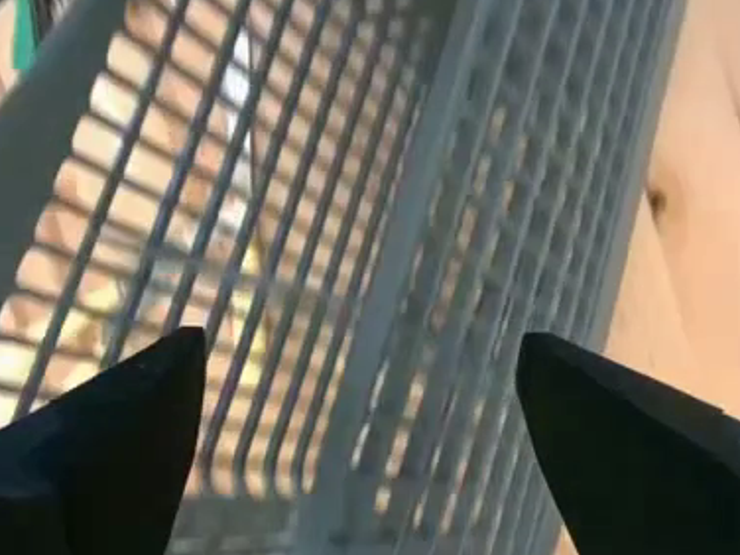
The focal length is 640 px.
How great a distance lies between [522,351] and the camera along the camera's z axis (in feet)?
0.359

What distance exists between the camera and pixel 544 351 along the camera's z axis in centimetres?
10.1

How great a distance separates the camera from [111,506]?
0.221 ft

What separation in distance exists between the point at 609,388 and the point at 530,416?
22 millimetres

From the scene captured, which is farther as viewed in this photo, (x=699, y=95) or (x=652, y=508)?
(x=699, y=95)

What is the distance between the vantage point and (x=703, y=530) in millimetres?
69

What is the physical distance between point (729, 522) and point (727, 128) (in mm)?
305

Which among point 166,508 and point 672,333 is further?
point 672,333

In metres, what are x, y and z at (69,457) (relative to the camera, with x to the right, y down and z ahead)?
(-0.030, 0.018, 0.061)

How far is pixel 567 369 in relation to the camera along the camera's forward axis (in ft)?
0.306

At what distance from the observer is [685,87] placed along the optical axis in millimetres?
322

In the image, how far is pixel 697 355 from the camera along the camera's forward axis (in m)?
0.344

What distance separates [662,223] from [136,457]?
31.7cm

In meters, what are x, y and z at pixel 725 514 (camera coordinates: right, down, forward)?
(0.034, 0.023, 0.067)

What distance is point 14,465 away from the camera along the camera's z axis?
0.194ft

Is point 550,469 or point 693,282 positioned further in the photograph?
point 693,282

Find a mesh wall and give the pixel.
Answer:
[457, 250]

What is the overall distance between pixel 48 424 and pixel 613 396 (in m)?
0.068
